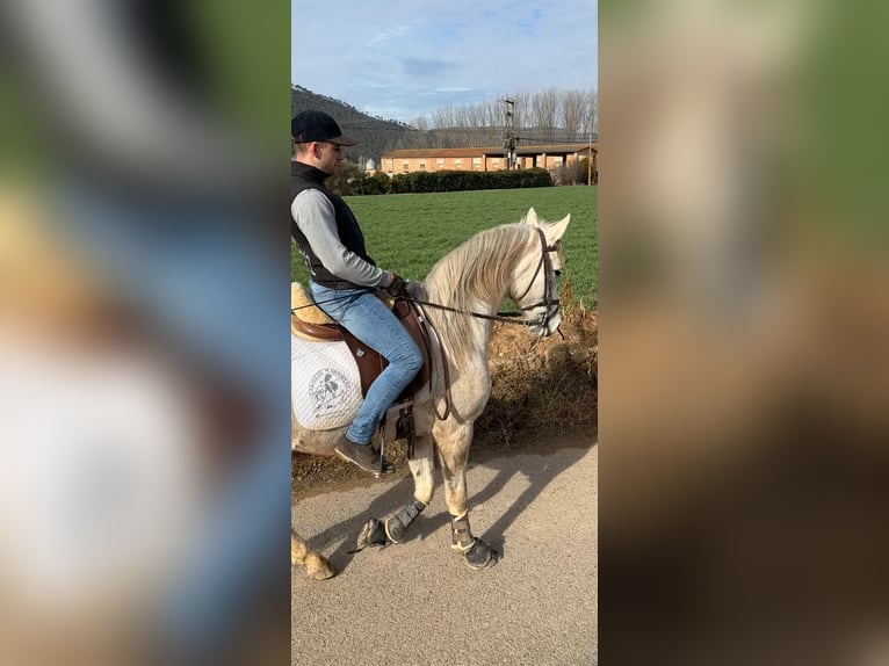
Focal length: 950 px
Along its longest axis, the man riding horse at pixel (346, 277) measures 175 cm.
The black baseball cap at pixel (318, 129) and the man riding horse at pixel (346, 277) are 69 cm apart.
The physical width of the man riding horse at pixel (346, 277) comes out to 40 cm.
